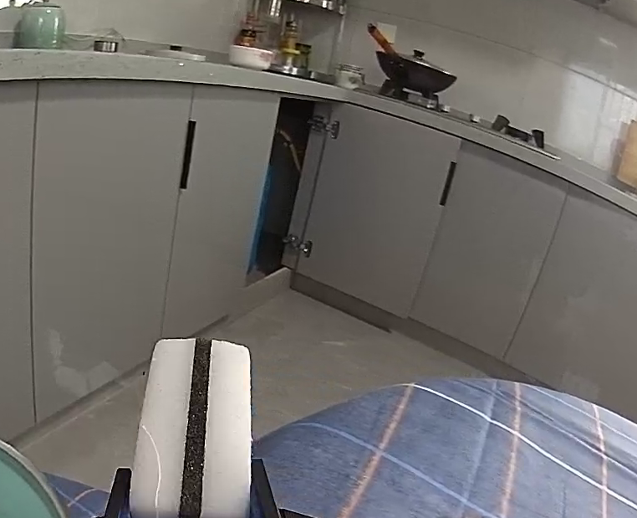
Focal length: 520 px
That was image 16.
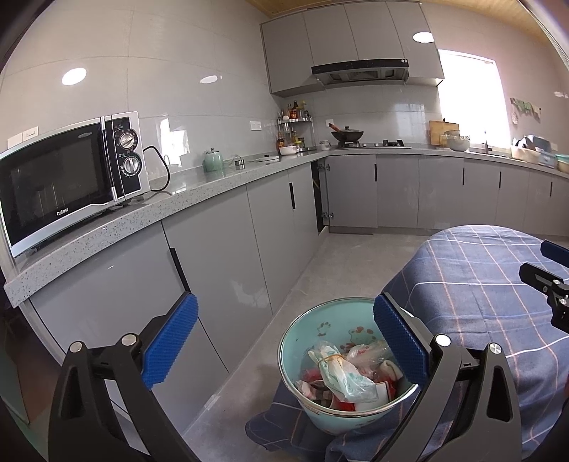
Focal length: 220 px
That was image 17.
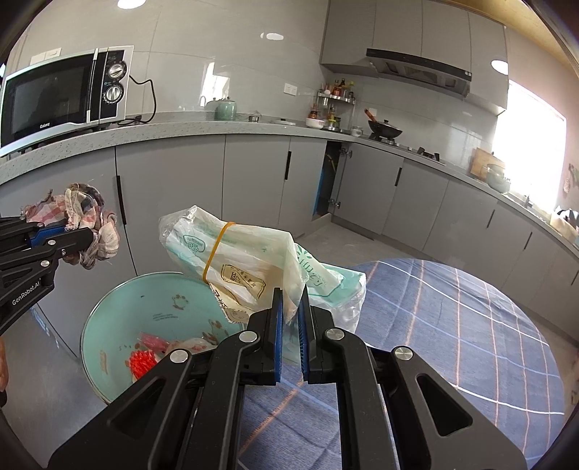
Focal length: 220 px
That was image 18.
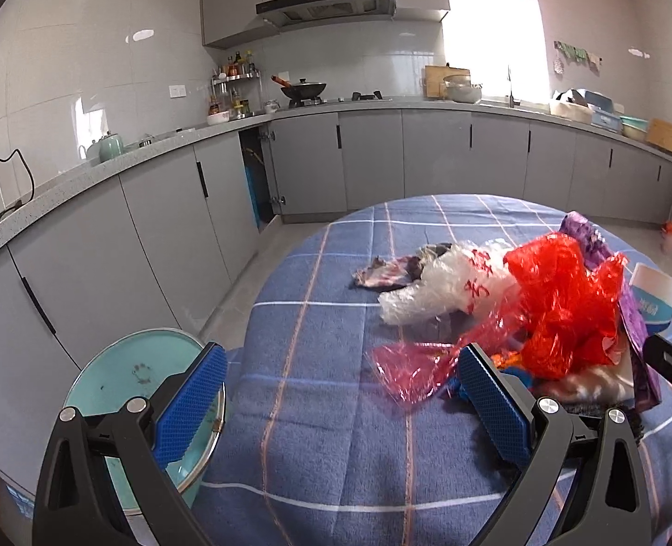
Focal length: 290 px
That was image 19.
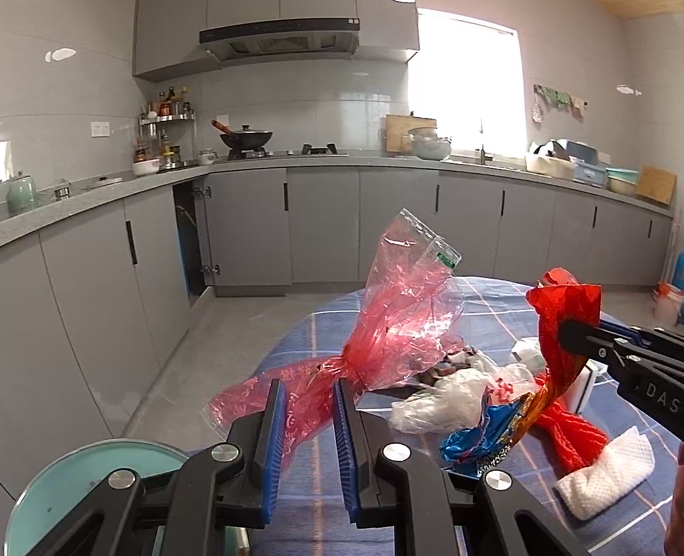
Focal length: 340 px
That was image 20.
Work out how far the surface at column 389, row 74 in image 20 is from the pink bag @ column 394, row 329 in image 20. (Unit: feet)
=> 7.7
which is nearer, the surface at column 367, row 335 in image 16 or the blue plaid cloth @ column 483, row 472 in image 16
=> blue plaid cloth @ column 483, row 472 in image 16
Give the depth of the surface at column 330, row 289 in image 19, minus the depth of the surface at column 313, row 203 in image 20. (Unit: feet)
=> -4.8
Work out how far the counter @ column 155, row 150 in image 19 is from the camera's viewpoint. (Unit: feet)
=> 2.3
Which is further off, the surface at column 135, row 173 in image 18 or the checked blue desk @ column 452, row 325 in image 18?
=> surface at column 135, row 173 in image 18
